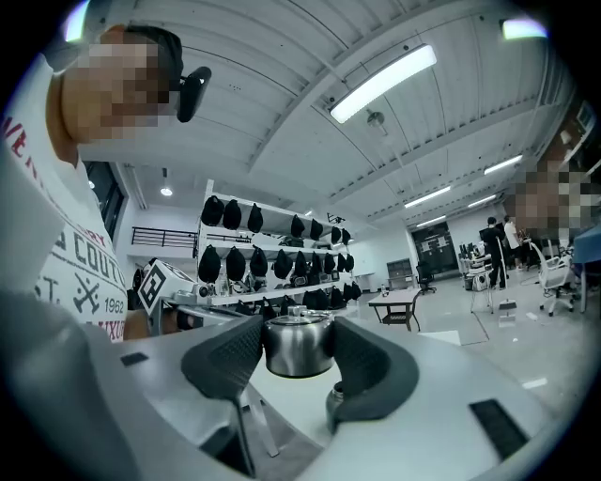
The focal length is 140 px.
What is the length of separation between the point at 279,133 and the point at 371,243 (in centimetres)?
459.7

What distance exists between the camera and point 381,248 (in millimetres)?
4541

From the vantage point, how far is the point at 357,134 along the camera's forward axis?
1.620m

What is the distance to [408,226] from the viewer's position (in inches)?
172.93

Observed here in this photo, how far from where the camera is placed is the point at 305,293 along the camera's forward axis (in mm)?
1357

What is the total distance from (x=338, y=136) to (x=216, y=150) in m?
1.718

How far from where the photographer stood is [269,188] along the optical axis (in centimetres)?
243.0

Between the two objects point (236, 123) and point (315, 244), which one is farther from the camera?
point (315, 244)

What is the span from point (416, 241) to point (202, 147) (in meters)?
6.450

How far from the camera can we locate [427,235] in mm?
4138

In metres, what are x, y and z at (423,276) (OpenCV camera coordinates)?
(4.221, 1.014, 3.932)

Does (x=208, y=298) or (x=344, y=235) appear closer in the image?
(x=208, y=298)

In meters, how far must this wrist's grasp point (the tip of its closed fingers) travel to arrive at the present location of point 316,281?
1.722

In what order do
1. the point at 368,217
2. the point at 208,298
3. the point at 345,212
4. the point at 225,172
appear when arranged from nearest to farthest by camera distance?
the point at 208,298 → the point at 225,172 → the point at 345,212 → the point at 368,217

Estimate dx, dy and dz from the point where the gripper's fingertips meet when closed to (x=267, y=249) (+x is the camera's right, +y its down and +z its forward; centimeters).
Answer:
(-28.9, -3.2, 114.8)

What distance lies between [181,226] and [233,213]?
6.075 meters

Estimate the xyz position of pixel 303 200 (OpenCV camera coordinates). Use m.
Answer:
(0.076, -0.968, 2.866)

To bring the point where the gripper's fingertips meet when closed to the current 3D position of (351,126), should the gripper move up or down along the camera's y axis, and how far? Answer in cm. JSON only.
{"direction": "up", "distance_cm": 165.6}

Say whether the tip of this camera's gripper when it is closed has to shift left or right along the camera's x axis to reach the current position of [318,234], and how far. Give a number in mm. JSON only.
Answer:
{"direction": "right", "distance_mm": 234}

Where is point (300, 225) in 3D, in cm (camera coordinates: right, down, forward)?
(0.9, -22.6, 150.1)

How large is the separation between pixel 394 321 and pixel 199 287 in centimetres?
228.9

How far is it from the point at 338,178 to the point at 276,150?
133.9 cm

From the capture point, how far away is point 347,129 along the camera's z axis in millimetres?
1533

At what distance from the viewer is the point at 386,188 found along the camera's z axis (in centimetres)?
291.6

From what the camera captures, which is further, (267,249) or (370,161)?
(370,161)

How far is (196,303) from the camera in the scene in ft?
0.595

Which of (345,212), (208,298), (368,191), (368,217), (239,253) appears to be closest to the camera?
(208,298)
